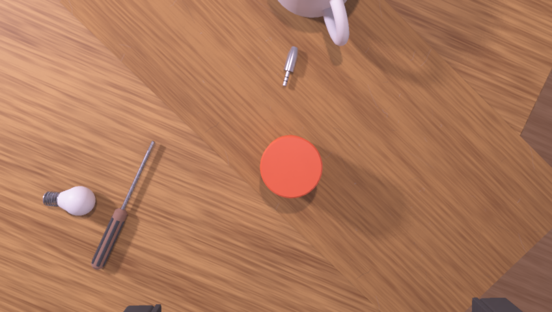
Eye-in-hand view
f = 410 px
**Question:** distance the plug at pixel [290, 63] and the spot at pixel [225, 296]
I need it in inches. Round it.
**Answer:** 9 in

**Question:** distance the spot at pixel [362, 187] and the cylinder at pixel [291, 166]
I need it in inches. Round it.
**Answer:** 4 in

**Question:** distance the spot at pixel [153, 92] and the screwdriver at pixel [116, 221]
I need it in inches. Round it.
**Answer:** 5 in

**Question:** distance the spot at pixel [369, 34] and the bulb at pixel [71, 200]
I need it in inches. Round it.
**Answer:** 12 in

**Question:** distance the spot at pixel [125, 231] and the spot at pixel [321, 41]
I need it in inches. Round it.
**Answer:** 10 in

